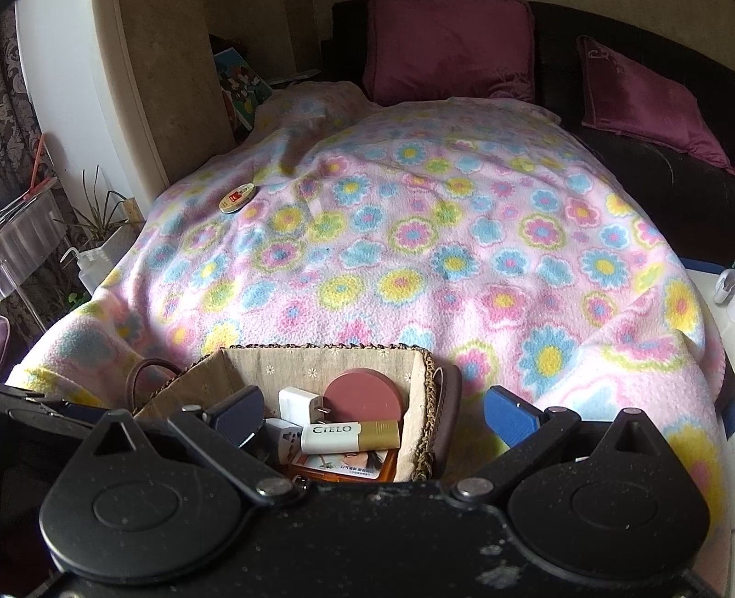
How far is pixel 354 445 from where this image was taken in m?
0.25

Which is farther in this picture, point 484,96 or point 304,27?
point 304,27

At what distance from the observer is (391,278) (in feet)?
1.22

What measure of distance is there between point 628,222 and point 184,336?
57.6 centimetres

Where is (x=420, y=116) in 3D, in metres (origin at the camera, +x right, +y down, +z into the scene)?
(0.109, -0.470, 0.770)

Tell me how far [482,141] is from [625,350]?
21.64 inches

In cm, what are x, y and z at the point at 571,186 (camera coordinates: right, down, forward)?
(31.0, -18.7, 46.2)

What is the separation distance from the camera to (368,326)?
0.33 m

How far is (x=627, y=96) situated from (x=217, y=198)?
128.1cm

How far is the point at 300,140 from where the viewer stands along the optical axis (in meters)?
0.69

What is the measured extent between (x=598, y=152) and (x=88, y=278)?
1273 millimetres

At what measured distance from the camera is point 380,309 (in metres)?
0.34

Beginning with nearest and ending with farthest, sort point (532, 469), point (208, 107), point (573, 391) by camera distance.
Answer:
1. point (532, 469)
2. point (573, 391)
3. point (208, 107)

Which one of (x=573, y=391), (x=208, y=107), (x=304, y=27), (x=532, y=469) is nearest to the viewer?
(x=532, y=469)

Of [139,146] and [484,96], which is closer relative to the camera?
[139,146]

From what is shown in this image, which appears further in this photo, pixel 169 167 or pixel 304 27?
pixel 304 27

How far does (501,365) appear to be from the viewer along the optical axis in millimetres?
277

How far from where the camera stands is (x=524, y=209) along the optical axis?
44.4cm

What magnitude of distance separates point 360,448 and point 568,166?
56.7 cm

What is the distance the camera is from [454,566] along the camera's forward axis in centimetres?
3.6

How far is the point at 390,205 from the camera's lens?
0.49 m

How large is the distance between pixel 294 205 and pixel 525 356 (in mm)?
398

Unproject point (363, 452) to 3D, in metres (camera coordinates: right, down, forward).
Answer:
(-0.011, 0.120, 0.260)
